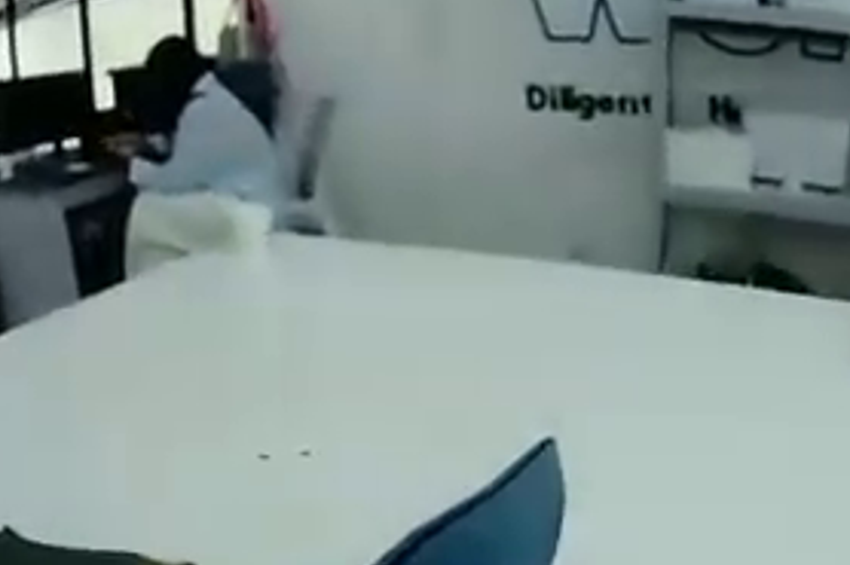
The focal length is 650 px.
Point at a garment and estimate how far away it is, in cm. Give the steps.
Location: (224, 151)
Edge pixels: (206, 192), (223, 86)
Size in pixels = sqrt((223 - 206)^2 + (192 - 86)^2) = 107 px
Actual size ≈ 37.1 cm
Distance = focal length * actual size / size in pixels = 650 * 37.1 / 107 = 225.4 cm
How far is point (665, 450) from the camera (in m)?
0.462
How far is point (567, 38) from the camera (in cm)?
228.4
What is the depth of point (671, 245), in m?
2.198
